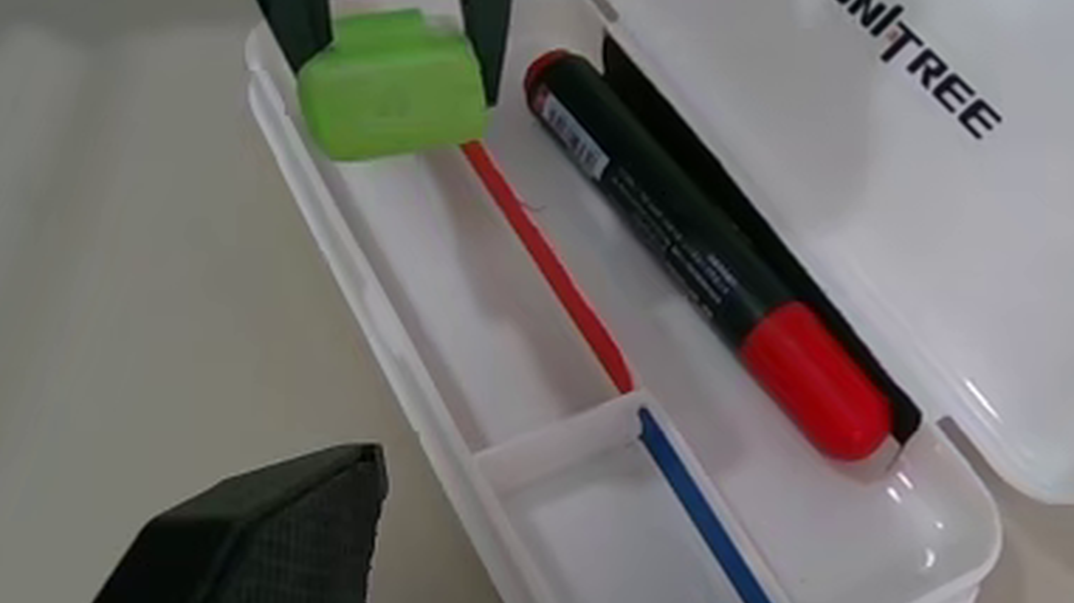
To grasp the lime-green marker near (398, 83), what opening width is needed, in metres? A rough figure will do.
0.03 metres
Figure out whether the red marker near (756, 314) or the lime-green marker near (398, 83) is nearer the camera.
the lime-green marker
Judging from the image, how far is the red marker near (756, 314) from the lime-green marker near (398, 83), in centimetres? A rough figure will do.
8 centimetres
